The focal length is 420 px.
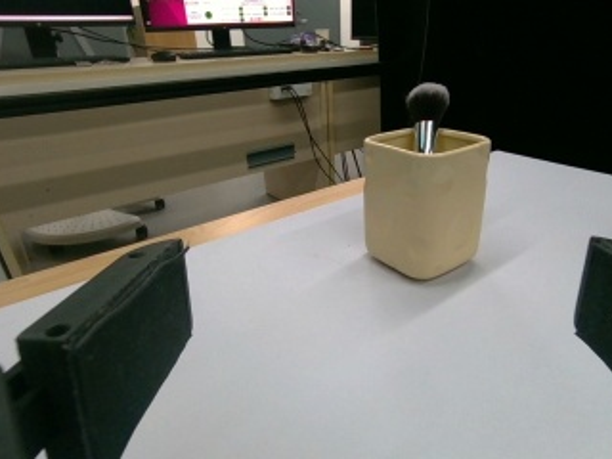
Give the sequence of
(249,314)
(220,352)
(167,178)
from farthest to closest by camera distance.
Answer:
(167,178) → (249,314) → (220,352)

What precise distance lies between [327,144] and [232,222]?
4.275 ft

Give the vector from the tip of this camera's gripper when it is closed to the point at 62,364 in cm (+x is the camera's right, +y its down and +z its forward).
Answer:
(-5.1, 1.1, -5.4)

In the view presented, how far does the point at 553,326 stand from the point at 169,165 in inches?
54.54

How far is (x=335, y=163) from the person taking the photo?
1833 millimetres

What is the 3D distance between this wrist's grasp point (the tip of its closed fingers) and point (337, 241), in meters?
0.304

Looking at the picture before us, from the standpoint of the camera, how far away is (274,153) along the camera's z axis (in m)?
1.661

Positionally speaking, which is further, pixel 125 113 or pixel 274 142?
pixel 274 142

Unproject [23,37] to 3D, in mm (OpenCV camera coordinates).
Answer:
(-1019, -698, 1576)

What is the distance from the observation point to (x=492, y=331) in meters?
0.276

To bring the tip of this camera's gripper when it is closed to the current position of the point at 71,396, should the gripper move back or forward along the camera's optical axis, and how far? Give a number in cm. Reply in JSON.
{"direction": "back", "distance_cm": 5.3}

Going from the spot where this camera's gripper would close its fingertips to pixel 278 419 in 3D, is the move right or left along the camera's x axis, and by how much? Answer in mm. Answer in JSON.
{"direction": "left", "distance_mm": 33}

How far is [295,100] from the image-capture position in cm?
160.5

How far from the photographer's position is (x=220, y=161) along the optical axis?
1.564 m

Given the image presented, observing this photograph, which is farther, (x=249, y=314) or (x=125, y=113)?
(x=125, y=113)

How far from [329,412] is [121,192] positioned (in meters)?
1.365

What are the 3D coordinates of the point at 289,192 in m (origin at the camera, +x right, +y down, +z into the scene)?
(-0.079, -0.189, 2.118)

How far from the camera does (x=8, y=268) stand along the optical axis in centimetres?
127.5

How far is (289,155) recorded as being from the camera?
1.704 metres

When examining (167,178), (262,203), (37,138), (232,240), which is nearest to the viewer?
(232,240)

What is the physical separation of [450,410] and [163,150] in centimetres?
138.8

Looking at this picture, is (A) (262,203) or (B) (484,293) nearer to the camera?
(B) (484,293)

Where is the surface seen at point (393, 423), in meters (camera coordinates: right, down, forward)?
(0.047, 0.104, 0.218)

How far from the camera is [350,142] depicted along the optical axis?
183.1 centimetres

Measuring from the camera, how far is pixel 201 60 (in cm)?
151.6

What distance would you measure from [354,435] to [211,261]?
0.230m

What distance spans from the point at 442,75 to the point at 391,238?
1.386 metres
